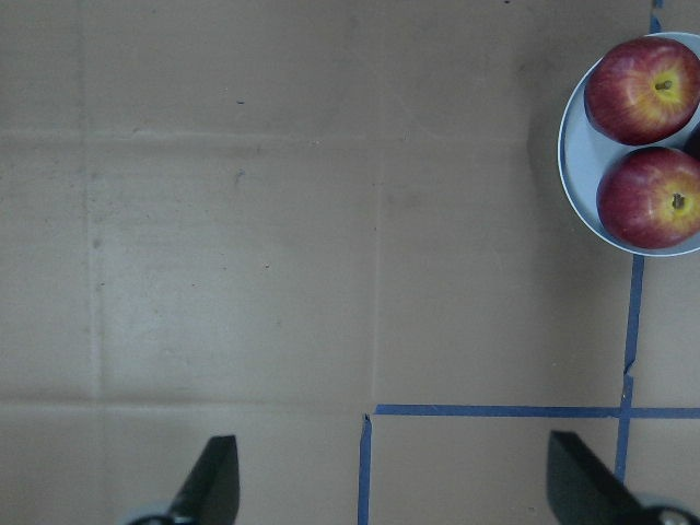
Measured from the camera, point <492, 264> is 0.447 m away.
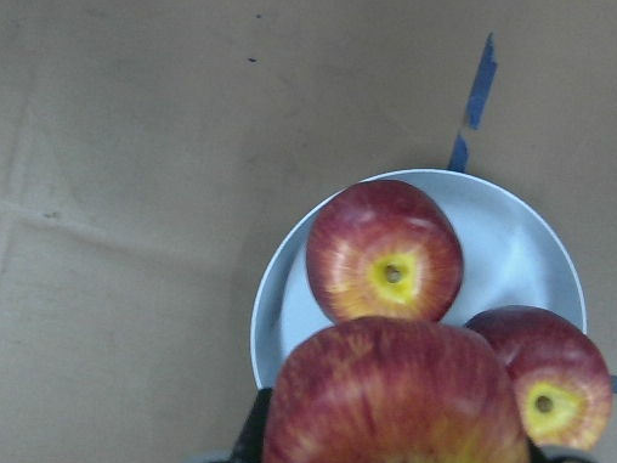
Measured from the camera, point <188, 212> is 0.317 m away.
